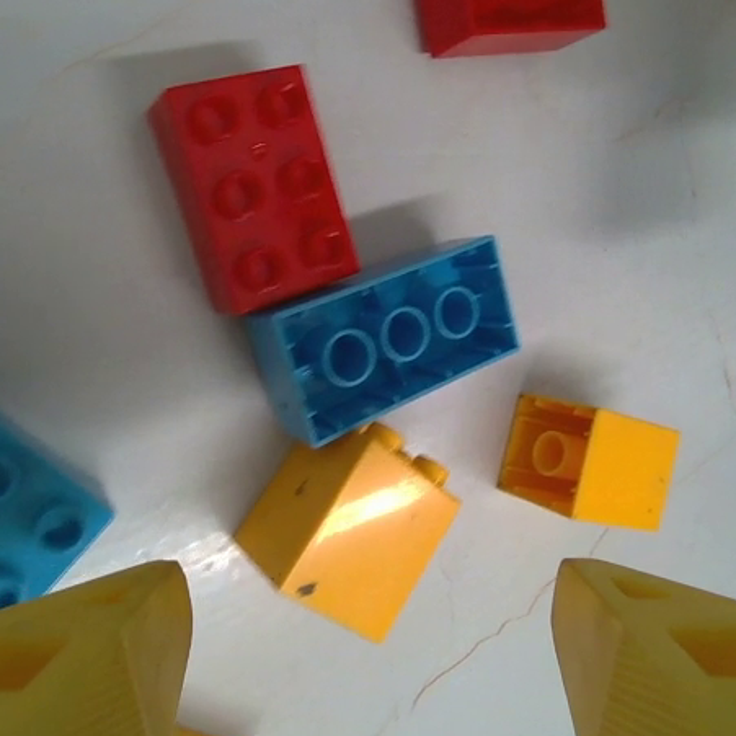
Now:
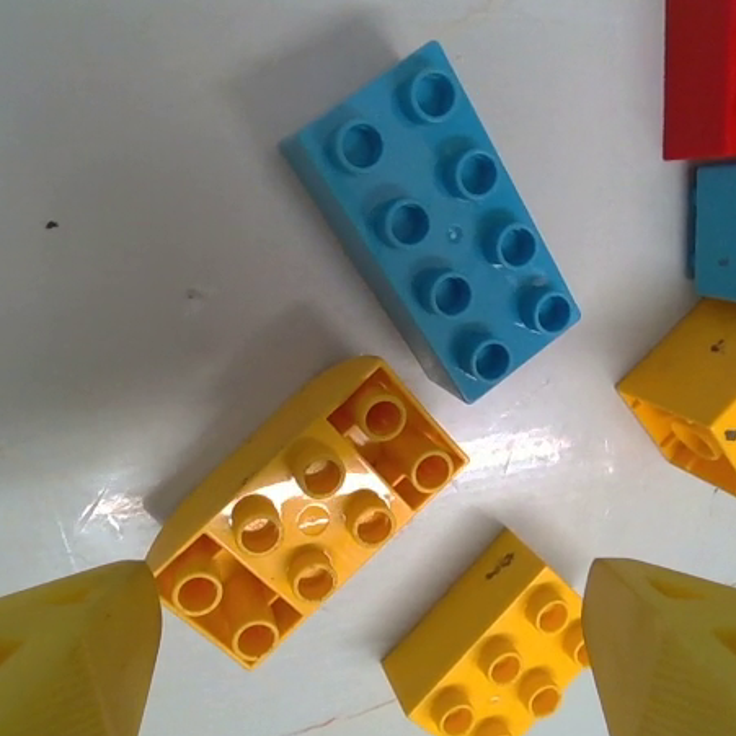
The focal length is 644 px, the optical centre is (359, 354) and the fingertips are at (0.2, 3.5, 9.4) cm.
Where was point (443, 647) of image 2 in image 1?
out of view
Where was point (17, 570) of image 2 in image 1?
out of view
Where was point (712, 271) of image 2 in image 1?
[282, 413]
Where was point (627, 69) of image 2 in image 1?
[142, 237]
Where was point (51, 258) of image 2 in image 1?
out of view
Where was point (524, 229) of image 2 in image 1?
out of view
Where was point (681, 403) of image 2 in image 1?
[270, 560]
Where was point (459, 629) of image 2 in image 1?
out of view
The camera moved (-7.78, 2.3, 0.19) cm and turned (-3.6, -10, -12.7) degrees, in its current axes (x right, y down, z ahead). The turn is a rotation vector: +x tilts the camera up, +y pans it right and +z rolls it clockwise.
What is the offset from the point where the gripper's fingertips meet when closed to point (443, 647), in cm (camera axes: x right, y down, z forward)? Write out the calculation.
In image 1: out of view, so can't triangulate
Depth ≈ 15.2 cm
Right of the camera = (x − centre x) × depth ÷ focal length = (443 − 359) × 15.2 ÷ 644 = 2.0 cm
Down from the camera = (y − centre y) × depth ÷ focal length = (647 − 354) × 15.2 ÷ 644 = 6.9 cm
From the fingertips = (right, down, depth) − fingertips = (2.0, 6.9, 15.2) − (0.2, 3.5, 9.4) = (1.8, 3.4, 5.8) cm
Between the fingers? no
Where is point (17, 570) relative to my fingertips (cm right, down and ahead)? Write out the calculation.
In image 1: out of view, so can't triangulate
Depth ≈ 13.2 cm
Right of the camera = (x − centre x) × depth ÷ focal length = (17 − 359) × 13.2 ÷ 644 = -7.0 cm
Down from the camera = (y − centre y) × depth ÷ focal length = (570 − 354) × 13.2 ÷ 644 = 4.4 cm
From the fingertips = (right, down, depth) − fingertips = (-7.0, 4.4, 13.2) − (0.2, 3.5, 9.4) = (-7.2, 0.9, 3.8) cm
Between the fingers? no
